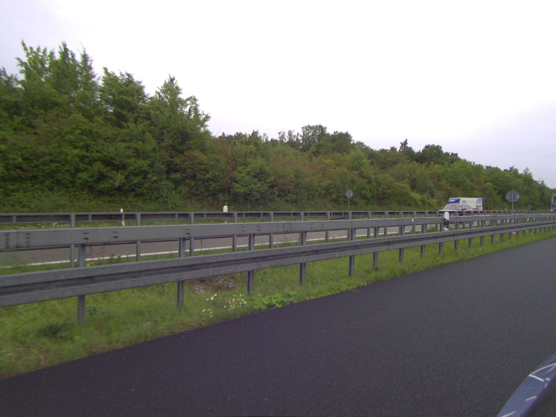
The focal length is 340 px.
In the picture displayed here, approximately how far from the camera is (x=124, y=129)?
2108 centimetres

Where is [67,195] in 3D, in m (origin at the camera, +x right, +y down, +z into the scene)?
(-11.76, -0.70, 18.80)

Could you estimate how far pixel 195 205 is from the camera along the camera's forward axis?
24.1 meters

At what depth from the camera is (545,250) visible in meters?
12.2

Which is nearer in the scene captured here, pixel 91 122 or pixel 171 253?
pixel 171 253

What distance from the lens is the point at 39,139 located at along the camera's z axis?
18.0 metres

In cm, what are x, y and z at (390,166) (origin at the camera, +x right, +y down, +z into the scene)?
(2443, -880, 7626)

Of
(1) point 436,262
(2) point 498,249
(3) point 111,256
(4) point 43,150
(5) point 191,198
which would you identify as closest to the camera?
(3) point 111,256

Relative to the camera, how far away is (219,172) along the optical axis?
25.1m

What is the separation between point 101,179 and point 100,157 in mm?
1415

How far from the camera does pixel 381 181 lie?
39922 millimetres

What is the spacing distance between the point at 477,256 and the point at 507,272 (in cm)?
257

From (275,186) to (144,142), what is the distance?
1208cm

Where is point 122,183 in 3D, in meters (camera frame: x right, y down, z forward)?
(-9.52, -1.45, 20.63)

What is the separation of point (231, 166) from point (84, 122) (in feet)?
34.1

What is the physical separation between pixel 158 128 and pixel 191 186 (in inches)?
172

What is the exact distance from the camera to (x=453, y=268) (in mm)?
8494

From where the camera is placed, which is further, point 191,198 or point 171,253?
point 191,198

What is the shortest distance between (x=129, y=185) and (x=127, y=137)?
291 cm

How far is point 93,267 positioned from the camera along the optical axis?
6.86 meters

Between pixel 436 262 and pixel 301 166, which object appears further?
pixel 301 166

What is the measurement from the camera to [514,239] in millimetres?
15102

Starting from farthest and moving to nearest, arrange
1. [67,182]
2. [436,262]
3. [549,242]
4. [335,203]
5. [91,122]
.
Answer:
1. [335,203]
2. [91,122]
3. [67,182]
4. [549,242]
5. [436,262]
